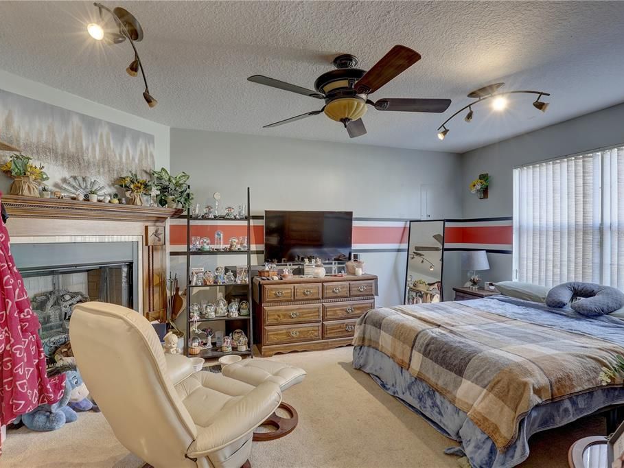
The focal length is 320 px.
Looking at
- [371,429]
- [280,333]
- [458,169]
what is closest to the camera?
[371,429]

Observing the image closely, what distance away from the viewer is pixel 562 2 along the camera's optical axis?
5.89 ft

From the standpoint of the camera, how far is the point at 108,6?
1.74 metres

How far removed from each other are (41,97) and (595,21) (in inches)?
161

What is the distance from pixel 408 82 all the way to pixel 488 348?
7.02 feet

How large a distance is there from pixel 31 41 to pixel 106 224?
61.4 inches

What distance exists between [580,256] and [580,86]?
1.85 metres

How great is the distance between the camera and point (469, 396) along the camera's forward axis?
192 centimetres

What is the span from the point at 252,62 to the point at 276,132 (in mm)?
1694

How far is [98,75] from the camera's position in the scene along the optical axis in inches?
97.7

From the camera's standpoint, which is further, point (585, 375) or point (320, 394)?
point (320, 394)

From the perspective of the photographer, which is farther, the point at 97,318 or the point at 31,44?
the point at 31,44

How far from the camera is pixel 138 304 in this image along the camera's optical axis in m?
3.30

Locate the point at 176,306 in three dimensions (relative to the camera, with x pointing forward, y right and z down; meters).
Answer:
(3.66, -1.60, 0.85)

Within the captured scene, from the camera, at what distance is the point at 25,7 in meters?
1.72

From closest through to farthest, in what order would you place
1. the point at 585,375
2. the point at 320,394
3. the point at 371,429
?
the point at 585,375 → the point at 371,429 → the point at 320,394

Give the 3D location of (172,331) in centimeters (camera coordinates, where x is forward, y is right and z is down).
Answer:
(353, -158, 110)

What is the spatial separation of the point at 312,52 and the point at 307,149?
216cm

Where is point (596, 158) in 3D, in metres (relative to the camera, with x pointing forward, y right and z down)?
(3.50, 3.05, -0.81)

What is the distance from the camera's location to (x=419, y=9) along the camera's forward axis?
1.83m

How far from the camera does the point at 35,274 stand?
2711 mm

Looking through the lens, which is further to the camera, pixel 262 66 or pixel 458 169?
pixel 458 169

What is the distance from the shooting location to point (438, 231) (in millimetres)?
4549
